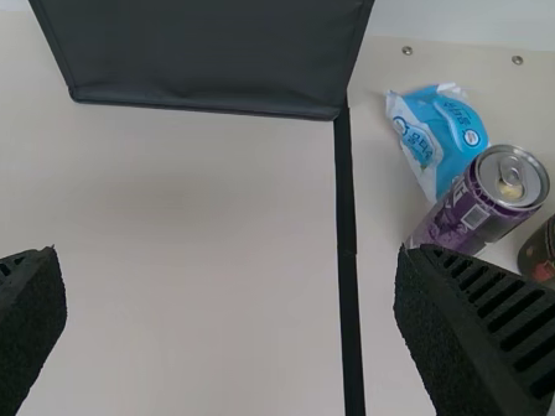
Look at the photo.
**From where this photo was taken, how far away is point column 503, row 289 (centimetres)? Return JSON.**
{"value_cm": 9.1}

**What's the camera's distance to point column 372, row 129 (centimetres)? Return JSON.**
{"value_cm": 54.4}

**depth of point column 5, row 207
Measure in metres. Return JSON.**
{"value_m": 0.461}

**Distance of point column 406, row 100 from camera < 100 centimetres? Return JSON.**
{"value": true}

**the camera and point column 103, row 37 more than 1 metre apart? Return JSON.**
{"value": false}

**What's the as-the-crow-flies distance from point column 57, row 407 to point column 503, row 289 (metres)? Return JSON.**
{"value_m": 0.398}

